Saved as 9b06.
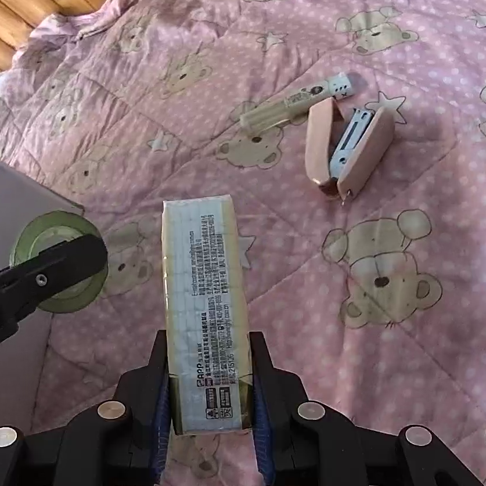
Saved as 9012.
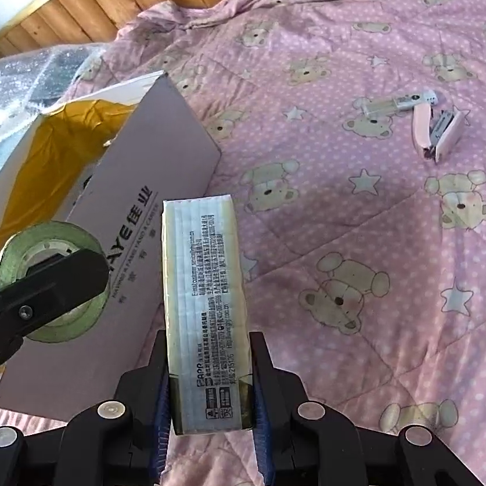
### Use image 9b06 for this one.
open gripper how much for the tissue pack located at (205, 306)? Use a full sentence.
From the image, the width of the tissue pack located at (205, 306) is estimated at 23 mm.

